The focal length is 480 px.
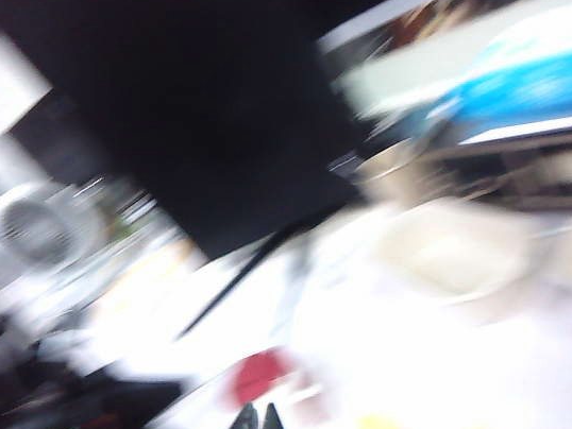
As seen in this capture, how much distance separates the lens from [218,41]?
23.16 inches

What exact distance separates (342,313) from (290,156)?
0.23 meters

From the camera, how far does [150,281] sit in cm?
101.2

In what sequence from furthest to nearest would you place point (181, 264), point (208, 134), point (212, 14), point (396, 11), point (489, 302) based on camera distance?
1. point (181, 264)
2. point (208, 134)
3. point (212, 14)
4. point (396, 11)
5. point (489, 302)

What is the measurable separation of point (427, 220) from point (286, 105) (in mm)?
230

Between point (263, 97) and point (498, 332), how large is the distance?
15.36 inches

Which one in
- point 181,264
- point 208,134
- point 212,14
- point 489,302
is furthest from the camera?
point 181,264

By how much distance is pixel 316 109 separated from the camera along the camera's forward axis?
61.7cm

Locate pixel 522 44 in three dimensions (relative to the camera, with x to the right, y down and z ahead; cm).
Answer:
(22.3, -16.1, 45.0)

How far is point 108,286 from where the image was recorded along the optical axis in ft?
3.78

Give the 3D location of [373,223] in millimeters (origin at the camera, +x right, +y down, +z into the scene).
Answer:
(126, 13, 689)

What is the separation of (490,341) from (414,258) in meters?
0.16

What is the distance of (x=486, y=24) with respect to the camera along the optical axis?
0.60 m

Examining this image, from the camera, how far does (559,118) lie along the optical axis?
0.40 meters

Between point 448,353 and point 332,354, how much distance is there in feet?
0.43

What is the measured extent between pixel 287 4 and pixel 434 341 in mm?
395

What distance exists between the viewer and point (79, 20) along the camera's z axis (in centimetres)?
60.3

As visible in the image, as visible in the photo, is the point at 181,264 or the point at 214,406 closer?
the point at 214,406

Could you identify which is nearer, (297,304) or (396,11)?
(396,11)

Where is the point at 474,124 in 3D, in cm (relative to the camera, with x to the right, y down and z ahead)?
(19.2, -9.2, 48.7)

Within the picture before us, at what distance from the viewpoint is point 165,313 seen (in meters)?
0.84

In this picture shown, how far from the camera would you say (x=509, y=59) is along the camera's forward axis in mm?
438

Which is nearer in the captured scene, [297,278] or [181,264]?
[297,278]
